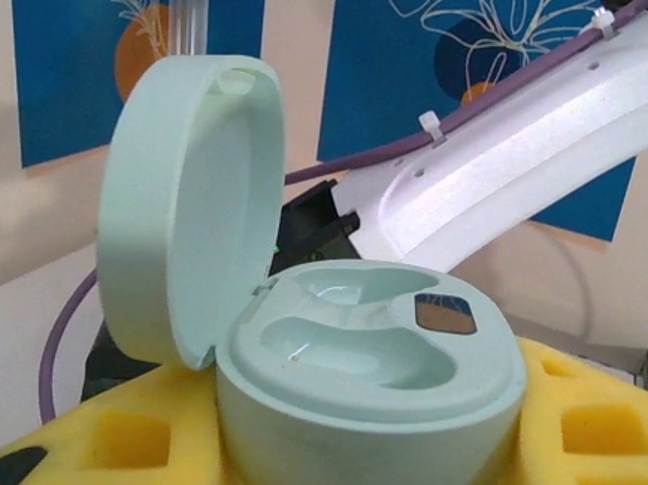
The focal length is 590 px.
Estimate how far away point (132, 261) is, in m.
0.063
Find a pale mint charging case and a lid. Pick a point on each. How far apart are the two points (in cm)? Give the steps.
Pale mint charging case: pixel (335, 446), depth: about 6.0 cm
Lid: pixel (162, 155), depth: about 6.3 cm
Offset across the image: about 3.6 cm
Depth offset = 6.3 - 6.0 = 0.3 cm
Distance = sqrt(offset across the image^2 + depth offset^2) = sqrt(3.6^2 + 0.3^2) = 3.6 cm
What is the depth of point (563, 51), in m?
0.285
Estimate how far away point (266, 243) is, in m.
0.110
